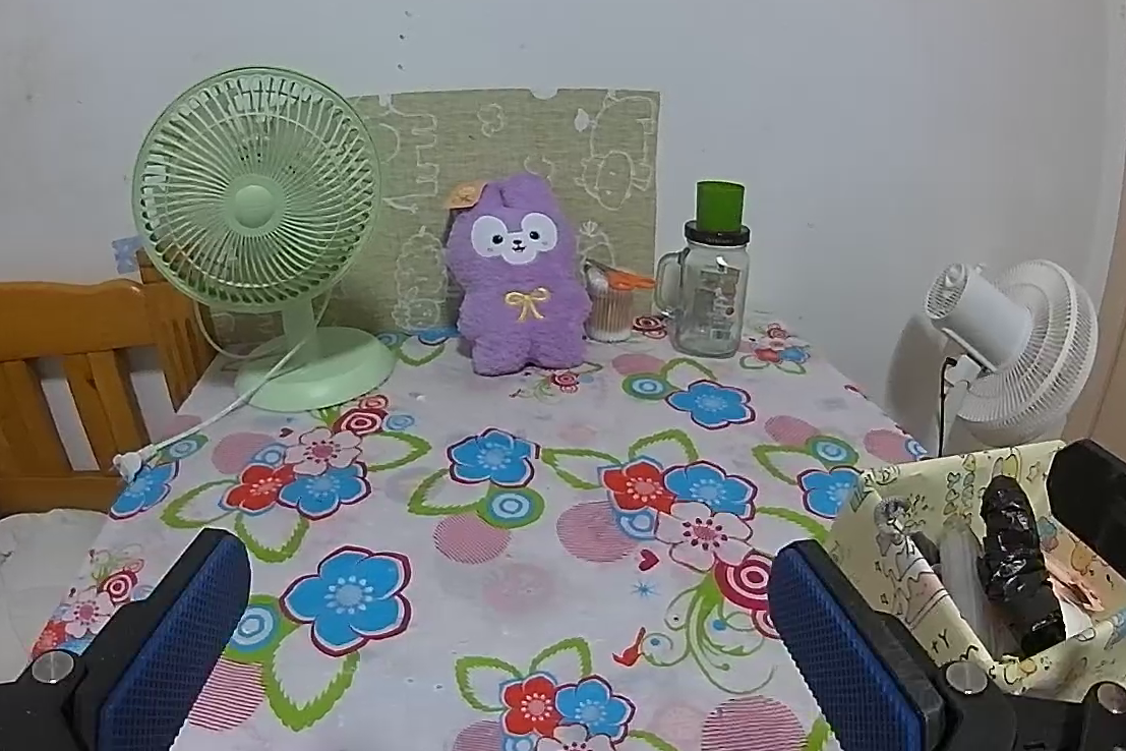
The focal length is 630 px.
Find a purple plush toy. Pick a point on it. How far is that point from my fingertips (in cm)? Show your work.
Where the fingertips would meet: pixel (503, 519), depth ≈ 13.1 cm
Purple plush toy: pixel (512, 257), depth ≈ 63.3 cm
Ahead = object depth - fingertip depth = 63.3 - 13.1 = 50.2 cm
Right of the fingertips ≈ 0.8 cm
Down from the fingertips ≈ -13.5 cm
Straight-line distance = √(ahead² + right² + down²) = √(50.2² + 0.8² + (-13.5)²) = 52.0 cm
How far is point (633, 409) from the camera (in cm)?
56.7
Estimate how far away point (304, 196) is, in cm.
47.4
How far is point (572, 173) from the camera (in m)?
0.711
